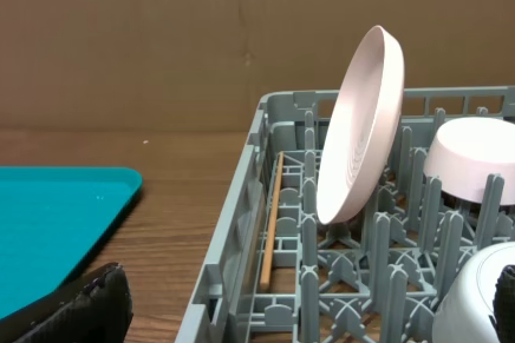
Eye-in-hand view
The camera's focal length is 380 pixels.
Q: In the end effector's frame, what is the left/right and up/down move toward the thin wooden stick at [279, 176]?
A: left: 4.0 cm, down: 15.2 cm
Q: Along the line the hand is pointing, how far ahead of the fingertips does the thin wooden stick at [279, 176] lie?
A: 32.7 cm
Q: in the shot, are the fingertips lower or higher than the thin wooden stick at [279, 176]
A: lower
